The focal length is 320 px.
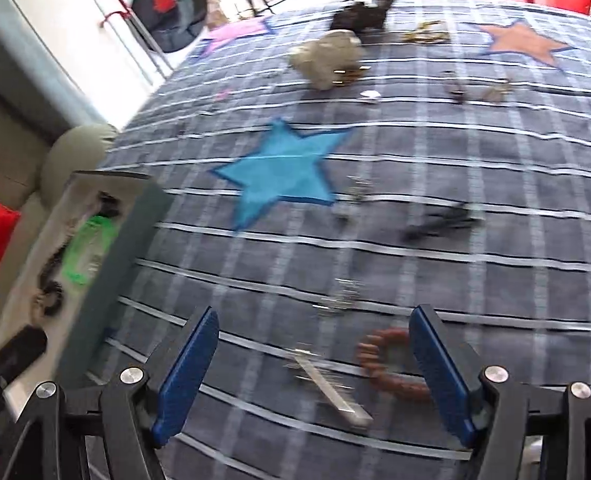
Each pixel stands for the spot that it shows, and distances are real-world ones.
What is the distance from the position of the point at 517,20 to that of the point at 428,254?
394 mm

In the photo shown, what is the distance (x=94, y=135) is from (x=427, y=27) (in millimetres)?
691

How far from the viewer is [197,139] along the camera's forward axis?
1.110 ft

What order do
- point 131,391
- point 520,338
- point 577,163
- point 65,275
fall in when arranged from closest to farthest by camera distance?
1. point 131,391
2. point 520,338
3. point 577,163
4. point 65,275

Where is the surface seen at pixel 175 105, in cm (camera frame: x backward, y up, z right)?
(-41.2, 19.1, -17.5)

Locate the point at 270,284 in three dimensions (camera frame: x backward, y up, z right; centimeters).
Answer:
(-21.7, -3.0, -1.7)

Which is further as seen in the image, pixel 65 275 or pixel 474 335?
pixel 65 275

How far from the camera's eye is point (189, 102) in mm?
399

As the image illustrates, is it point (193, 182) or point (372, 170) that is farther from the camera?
point (193, 182)

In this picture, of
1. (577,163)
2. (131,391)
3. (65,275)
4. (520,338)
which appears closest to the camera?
(131,391)

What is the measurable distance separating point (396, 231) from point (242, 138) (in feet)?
0.613

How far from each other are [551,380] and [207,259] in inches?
9.88

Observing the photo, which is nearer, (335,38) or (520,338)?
(520,338)

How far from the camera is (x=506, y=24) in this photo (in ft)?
0.948

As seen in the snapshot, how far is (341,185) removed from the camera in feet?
0.783

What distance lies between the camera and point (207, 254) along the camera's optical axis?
0.818 ft

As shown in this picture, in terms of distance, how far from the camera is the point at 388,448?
5.57 inches

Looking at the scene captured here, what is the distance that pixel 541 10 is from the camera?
0.939 feet

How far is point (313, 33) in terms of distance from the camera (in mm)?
400

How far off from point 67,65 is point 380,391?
1184mm

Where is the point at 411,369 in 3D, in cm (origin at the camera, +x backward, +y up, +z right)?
(-16.0, -7.2, 6.3)

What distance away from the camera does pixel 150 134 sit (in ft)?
1.290

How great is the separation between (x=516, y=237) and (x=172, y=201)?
292 mm
